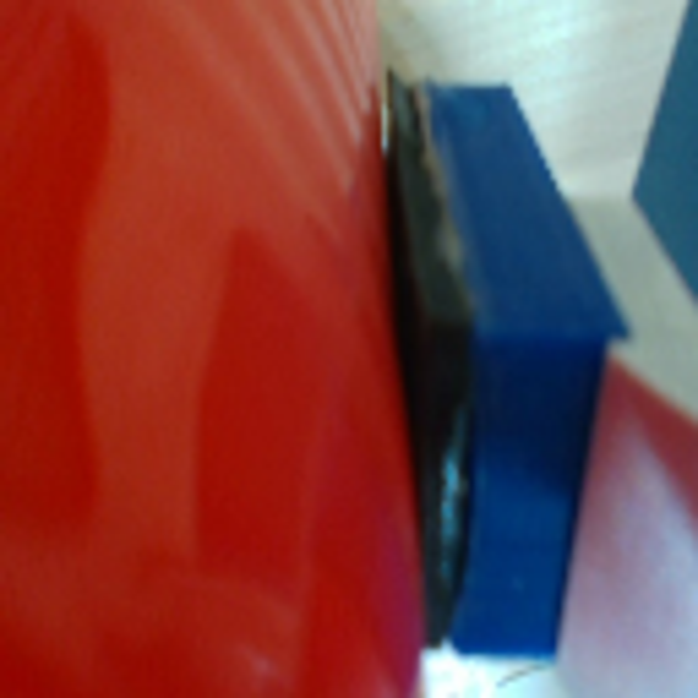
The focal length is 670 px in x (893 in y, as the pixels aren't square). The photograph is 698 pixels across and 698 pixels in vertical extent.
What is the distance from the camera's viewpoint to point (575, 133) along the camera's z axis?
321 millimetres

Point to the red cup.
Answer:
[193, 357]

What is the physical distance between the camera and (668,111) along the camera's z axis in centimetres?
31.3

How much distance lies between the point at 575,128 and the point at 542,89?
23mm

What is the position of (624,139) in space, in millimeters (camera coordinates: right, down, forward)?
(131, -74, 324)

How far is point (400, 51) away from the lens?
0.977 feet

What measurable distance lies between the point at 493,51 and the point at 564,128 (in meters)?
0.047

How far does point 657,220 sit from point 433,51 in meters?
0.122

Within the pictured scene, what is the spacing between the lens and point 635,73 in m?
0.308

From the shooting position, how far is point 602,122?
31.9 centimetres

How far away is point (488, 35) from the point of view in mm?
296

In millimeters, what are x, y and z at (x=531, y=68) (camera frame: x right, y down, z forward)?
(82, -94, 305)

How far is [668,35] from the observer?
300mm

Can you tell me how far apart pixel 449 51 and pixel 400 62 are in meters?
0.022

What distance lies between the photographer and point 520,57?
30.2 cm
